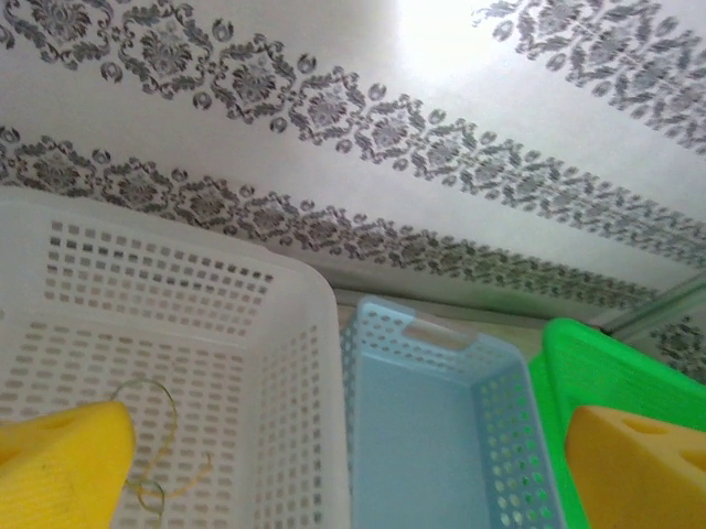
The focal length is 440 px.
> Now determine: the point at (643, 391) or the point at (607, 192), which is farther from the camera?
point at (643, 391)
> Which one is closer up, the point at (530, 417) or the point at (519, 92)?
point at (519, 92)
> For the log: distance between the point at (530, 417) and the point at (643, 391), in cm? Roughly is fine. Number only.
29
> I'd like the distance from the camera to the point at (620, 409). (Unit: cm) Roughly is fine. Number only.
62
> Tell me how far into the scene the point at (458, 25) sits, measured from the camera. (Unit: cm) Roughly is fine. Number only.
30
